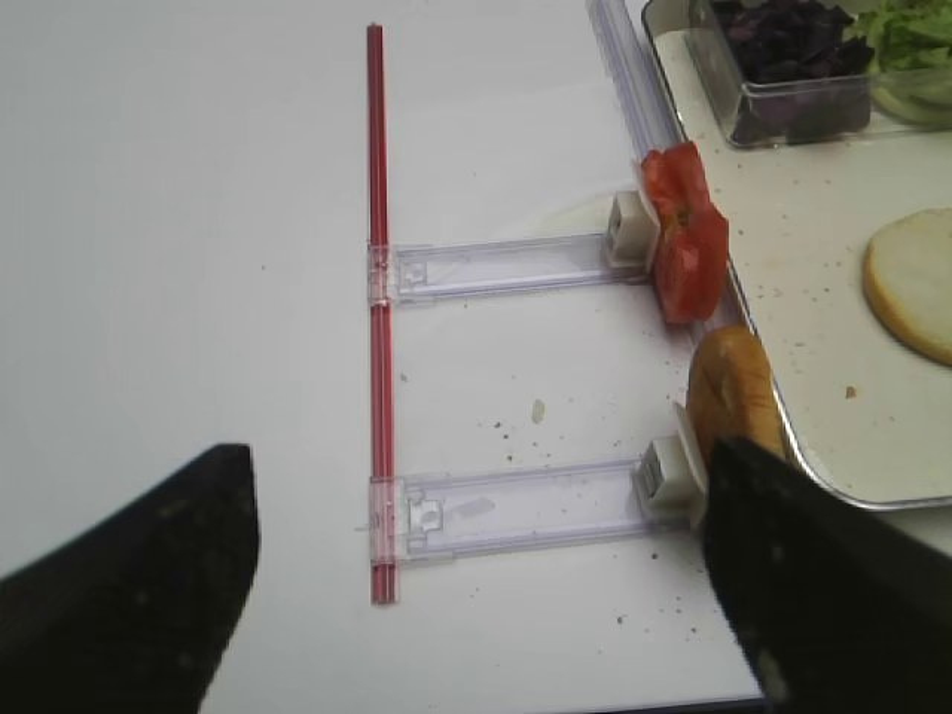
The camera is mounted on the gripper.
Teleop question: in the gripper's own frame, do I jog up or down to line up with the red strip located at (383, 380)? down
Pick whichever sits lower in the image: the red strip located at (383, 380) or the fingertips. the fingertips
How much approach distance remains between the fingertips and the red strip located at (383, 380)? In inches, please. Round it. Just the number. 9
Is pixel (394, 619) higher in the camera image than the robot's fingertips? no
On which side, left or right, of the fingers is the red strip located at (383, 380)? left
